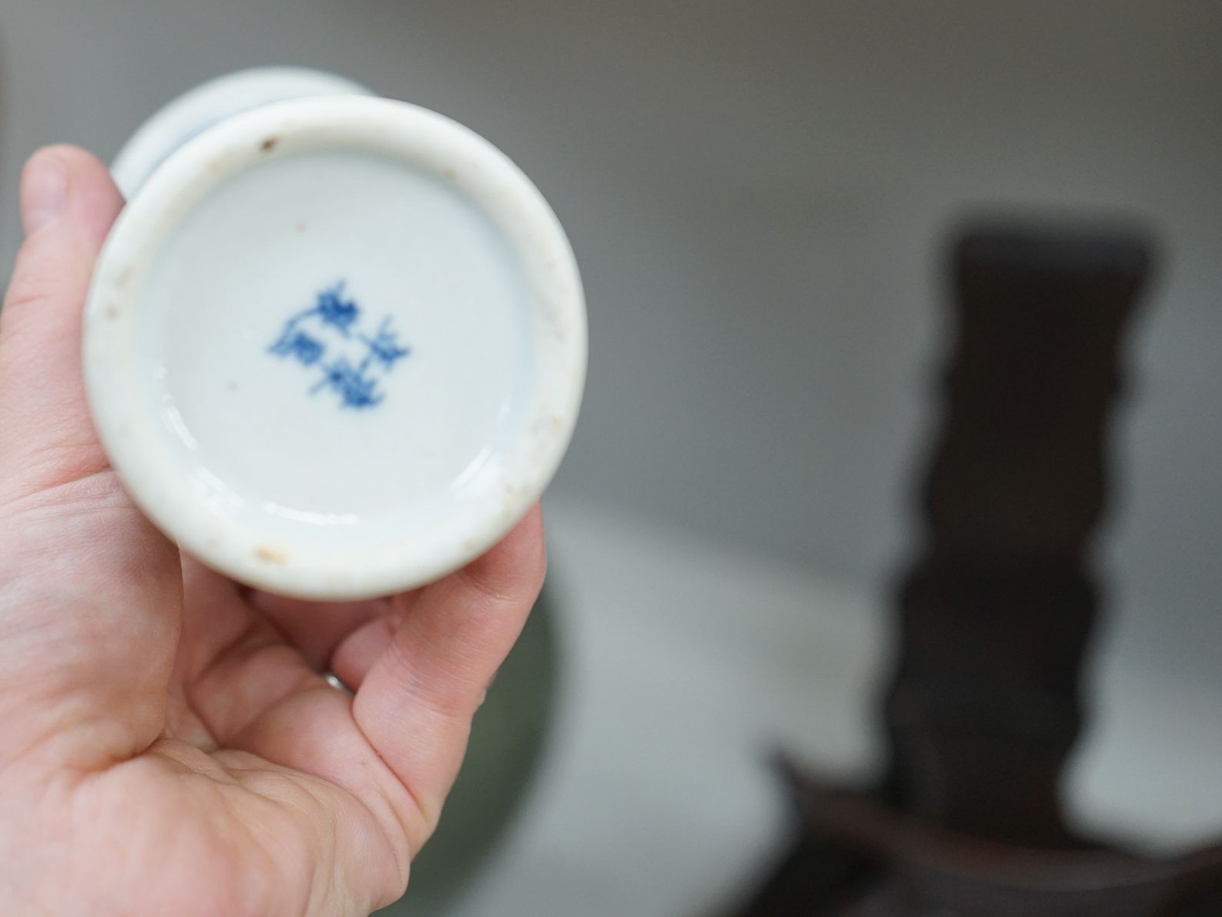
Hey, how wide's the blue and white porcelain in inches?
About 3.0 inches
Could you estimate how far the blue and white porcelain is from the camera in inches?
About 9.0 inches
